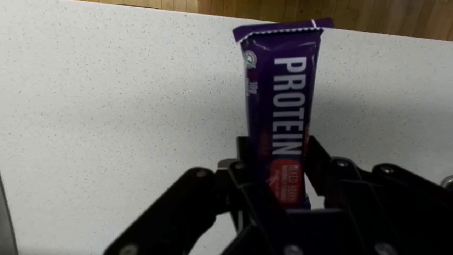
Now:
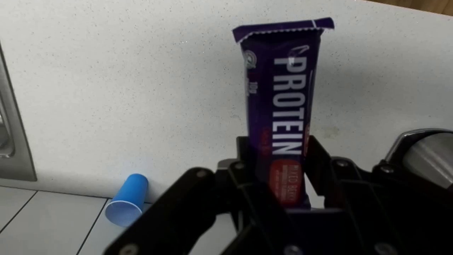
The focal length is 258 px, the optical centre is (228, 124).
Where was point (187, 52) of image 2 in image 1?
[192, 102]
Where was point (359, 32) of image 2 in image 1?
[384, 68]
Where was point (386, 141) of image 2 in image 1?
hidden
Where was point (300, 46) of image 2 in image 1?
moved
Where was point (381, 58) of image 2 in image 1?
[412, 95]
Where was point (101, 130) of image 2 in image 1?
[95, 196]
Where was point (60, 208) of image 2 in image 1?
out of view
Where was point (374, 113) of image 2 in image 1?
[410, 157]
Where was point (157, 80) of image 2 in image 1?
[159, 135]
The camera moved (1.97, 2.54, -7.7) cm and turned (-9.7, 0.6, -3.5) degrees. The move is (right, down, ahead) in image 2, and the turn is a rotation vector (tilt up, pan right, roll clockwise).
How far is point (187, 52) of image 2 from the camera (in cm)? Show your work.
In image 1: (192, 102)
Lens distortion: small
Corrected for the turn = (192, 102) rotated by (9.7, -0.6, 3.5) degrees = (191, 55)
Shift in x = 191 − 187 = 4 px, too small to triangulate
Depth ≈ 55.2 cm
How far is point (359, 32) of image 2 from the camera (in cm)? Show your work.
In image 1: (384, 68)
Lens distortion: small
Corrected for the turn = (384, 68) rotated by (9.7, -0.6, 3.5) degrees = (393, 31)
Shift in x = 393 − 359 = 34 px
Pixels from centre = 393 − 228 = 165 px
Depth = (focal length × move right − pixels from centre × move ahead) / shift = (258 × 1.97 − 165 × (-7.7)) / 34 = (508.26 − (-1270.5)) / 34 = 1778.76 / 34 = 52.3 cm
